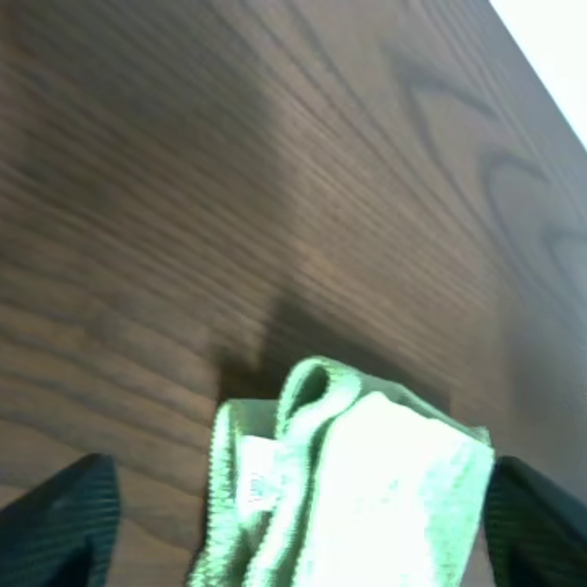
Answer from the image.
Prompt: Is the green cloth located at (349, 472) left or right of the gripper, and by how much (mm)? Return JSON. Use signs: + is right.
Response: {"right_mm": 21}

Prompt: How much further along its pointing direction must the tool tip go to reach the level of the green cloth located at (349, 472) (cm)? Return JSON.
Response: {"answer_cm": 8.1}

